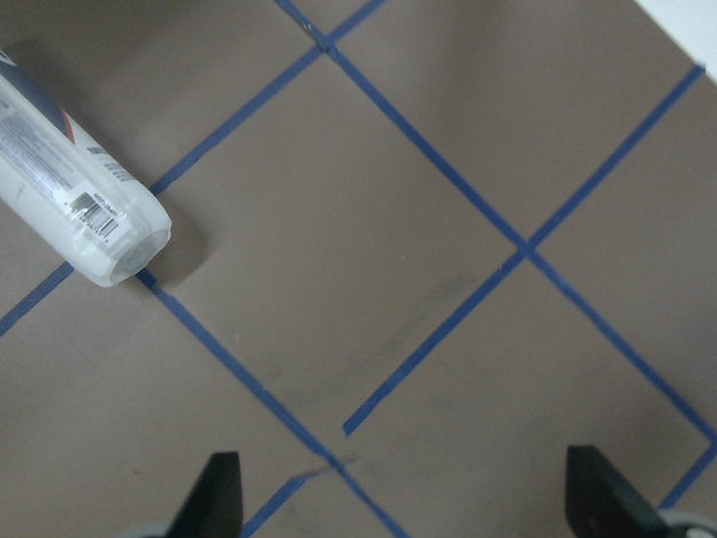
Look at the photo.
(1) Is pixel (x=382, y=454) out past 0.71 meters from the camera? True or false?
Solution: false
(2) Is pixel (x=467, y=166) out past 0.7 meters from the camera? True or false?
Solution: false
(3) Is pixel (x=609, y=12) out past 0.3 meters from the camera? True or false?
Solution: true
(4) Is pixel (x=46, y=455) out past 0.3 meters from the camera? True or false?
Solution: true
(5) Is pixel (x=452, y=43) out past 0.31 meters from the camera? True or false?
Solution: true
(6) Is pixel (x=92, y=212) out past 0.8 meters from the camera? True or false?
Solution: false
